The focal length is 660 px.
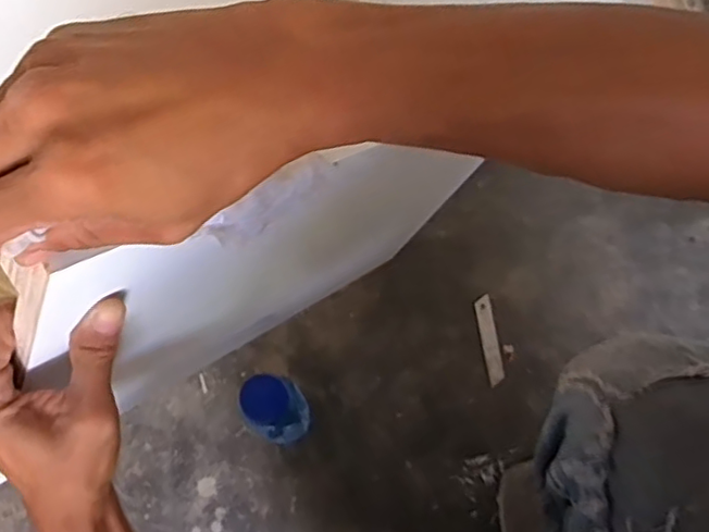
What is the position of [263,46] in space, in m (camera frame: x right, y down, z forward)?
(-0.031, -0.075, 0.226)

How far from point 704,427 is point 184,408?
1.827 ft

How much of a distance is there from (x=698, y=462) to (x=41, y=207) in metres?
0.333

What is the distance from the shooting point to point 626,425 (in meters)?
0.357

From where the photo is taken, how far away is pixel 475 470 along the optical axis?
2.418ft

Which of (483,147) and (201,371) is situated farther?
(201,371)

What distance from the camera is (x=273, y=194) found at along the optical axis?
358 mm

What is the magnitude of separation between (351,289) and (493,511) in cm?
28.9

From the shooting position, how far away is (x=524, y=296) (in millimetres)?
790

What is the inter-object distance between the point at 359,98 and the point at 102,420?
0.694ft

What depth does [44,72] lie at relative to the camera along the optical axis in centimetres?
20.3

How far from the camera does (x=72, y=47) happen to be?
0.216 metres

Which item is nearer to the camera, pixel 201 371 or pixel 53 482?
pixel 53 482

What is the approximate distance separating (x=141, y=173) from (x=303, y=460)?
58.5 cm

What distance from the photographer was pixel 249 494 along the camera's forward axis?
2.398ft

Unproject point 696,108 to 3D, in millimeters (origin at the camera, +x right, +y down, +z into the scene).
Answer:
(125, -58, 252)

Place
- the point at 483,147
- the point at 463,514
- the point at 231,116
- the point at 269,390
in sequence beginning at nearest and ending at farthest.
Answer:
the point at 231,116 < the point at 483,147 < the point at 269,390 < the point at 463,514

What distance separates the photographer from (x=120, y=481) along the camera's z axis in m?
0.737

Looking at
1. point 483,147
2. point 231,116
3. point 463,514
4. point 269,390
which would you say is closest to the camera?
point 231,116

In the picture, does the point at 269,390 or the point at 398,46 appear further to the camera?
the point at 269,390

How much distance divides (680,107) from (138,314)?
0.381 meters

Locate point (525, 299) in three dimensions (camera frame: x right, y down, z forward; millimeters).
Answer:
(198, 39, 789)

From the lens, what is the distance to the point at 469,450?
2.442ft
